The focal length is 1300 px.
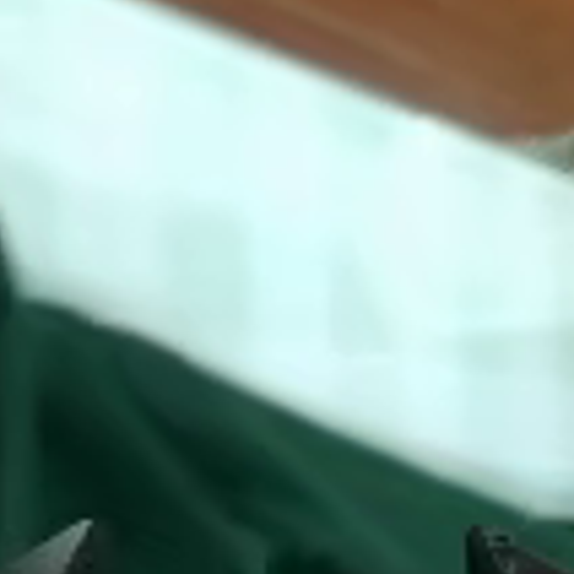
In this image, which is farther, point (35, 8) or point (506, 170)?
point (506, 170)

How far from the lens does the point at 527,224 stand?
54.9 cm

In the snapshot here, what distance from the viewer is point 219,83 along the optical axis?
412 millimetres

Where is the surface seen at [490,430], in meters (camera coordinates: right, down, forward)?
(0.079, 0.056, 0.500)

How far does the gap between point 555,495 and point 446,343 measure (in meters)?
0.093

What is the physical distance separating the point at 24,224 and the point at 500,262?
0.785ft

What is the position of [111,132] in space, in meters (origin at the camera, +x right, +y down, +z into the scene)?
(-0.050, -0.044, 0.375)

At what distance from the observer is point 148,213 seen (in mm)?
380

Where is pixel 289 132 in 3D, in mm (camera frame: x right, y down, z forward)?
(1, -51, 437)

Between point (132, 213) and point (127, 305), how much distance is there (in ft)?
0.090

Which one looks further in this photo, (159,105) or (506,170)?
(506,170)

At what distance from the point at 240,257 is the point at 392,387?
84 mm

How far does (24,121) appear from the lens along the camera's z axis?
35.2cm

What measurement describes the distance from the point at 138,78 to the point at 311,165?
0.082 metres

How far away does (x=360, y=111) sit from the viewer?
469mm

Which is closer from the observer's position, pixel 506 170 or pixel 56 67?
pixel 56 67

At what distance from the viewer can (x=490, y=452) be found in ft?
1.633

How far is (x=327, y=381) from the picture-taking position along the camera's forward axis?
16.93 inches

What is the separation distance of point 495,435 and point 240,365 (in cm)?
14.5

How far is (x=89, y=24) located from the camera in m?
0.371

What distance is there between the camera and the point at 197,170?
0.399 metres
